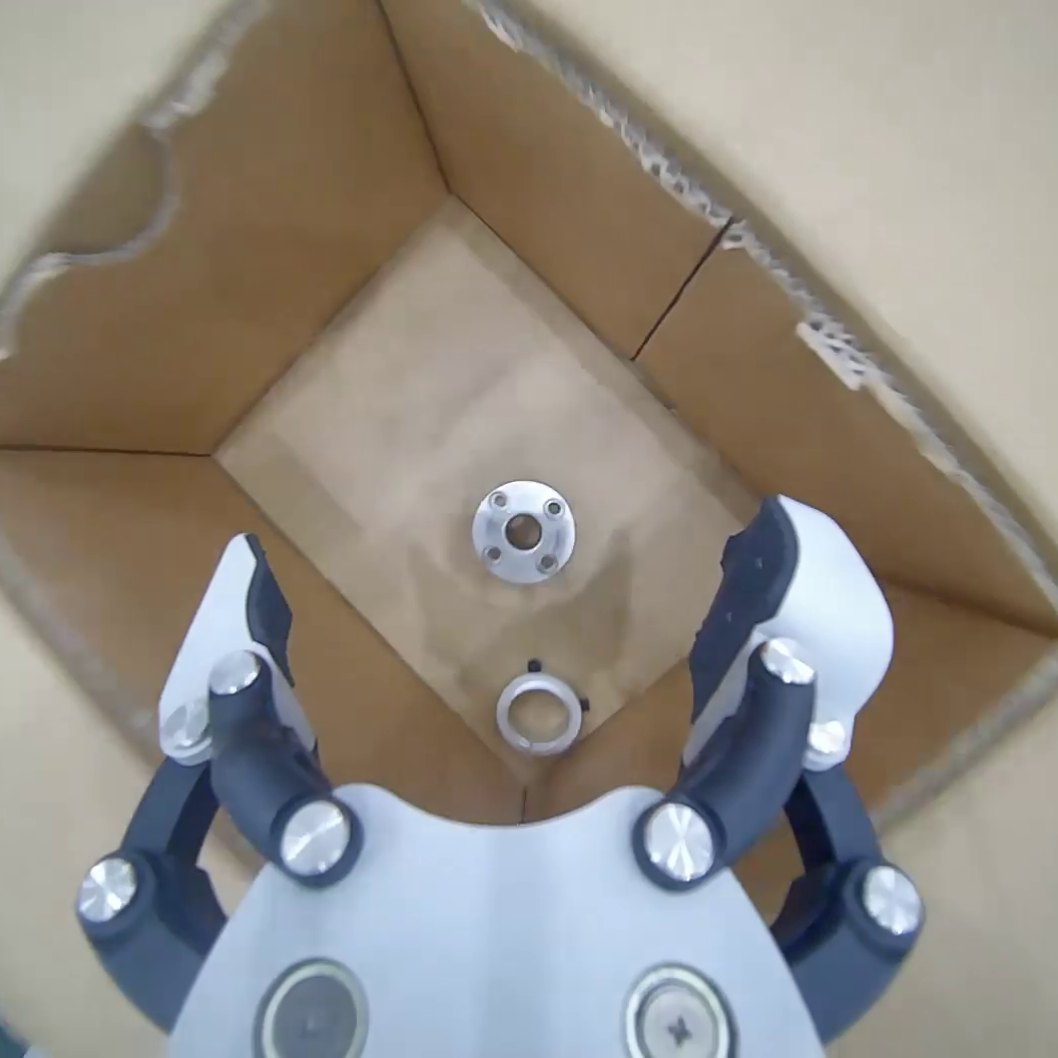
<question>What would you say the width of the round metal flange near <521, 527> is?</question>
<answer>About 5.7 centimetres.</answer>
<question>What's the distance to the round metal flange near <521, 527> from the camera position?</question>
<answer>About 27.0 centimetres.</answer>
